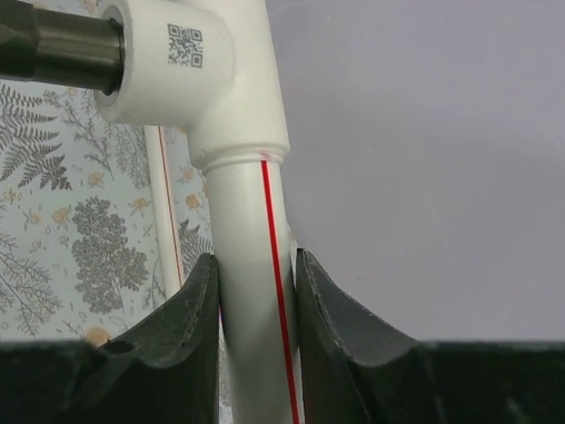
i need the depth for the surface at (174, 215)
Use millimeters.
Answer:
561 mm
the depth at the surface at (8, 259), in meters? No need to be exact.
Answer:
0.42 m
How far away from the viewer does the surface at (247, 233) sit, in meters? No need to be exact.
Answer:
0.13 m
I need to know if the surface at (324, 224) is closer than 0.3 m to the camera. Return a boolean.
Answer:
False
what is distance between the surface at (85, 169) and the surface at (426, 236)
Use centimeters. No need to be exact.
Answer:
44 cm
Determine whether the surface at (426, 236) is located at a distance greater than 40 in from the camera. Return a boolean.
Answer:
False
